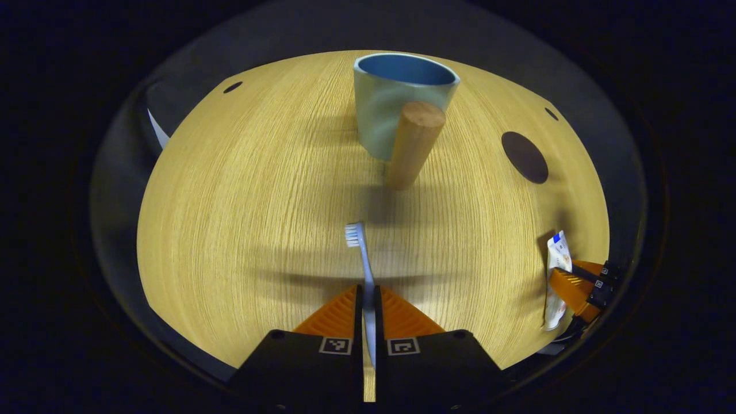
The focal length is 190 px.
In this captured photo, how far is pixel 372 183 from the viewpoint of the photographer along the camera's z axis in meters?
0.178

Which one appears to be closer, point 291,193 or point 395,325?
point 395,325

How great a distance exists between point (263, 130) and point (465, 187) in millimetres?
276

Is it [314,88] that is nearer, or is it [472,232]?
[472,232]

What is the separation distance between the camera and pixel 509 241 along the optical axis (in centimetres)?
15.5

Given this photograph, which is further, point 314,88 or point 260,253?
point 314,88

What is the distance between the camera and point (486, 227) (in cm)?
16.1

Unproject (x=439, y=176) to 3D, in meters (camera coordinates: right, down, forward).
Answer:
(0.077, -0.042, 0.182)

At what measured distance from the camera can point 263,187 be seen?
17.5 cm

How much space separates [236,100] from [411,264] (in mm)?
467

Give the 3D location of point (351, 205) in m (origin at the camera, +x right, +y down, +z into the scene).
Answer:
(-0.015, -0.006, 0.171)

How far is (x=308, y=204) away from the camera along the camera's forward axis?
0.170 m

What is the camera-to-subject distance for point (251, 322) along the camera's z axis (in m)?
0.131

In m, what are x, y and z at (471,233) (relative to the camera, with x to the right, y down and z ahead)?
(0.103, 0.025, 0.160)

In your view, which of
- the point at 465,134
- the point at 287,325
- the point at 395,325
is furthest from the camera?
the point at 465,134

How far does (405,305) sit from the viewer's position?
103mm

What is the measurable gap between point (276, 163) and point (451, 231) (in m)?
0.205

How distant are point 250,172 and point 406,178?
17.6 cm

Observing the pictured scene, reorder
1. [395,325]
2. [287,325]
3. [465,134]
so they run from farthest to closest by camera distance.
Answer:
1. [465,134]
2. [287,325]
3. [395,325]

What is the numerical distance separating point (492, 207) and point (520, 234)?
0.054m

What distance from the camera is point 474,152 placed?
19.5 centimetres

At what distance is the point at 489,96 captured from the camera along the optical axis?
245 millimetres

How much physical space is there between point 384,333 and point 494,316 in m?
0.153
